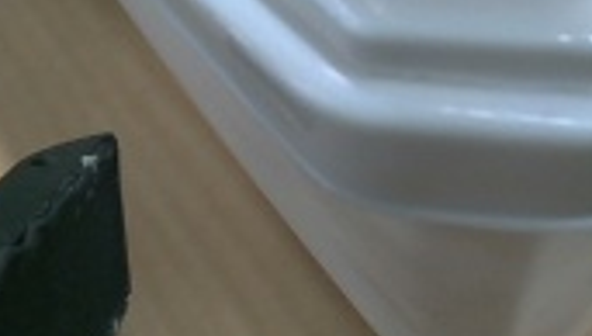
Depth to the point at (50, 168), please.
I'd say 0.092 meters.
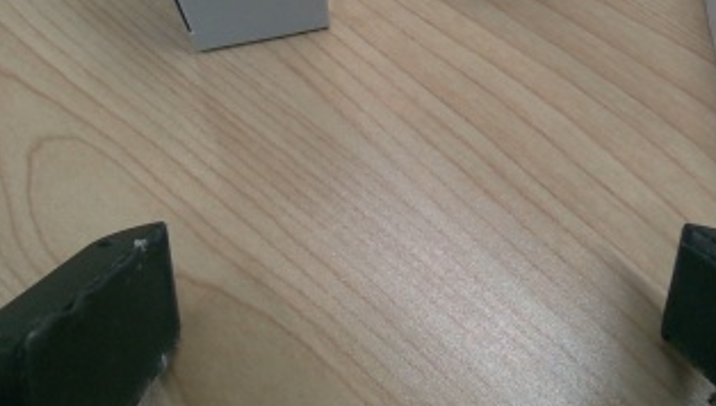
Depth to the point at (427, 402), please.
I'd say 0.090 meters.
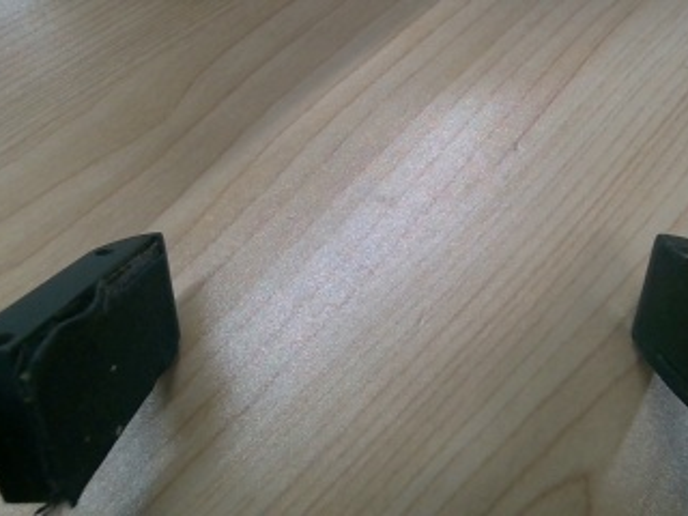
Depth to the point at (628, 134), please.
I'd say 0.116 meters.
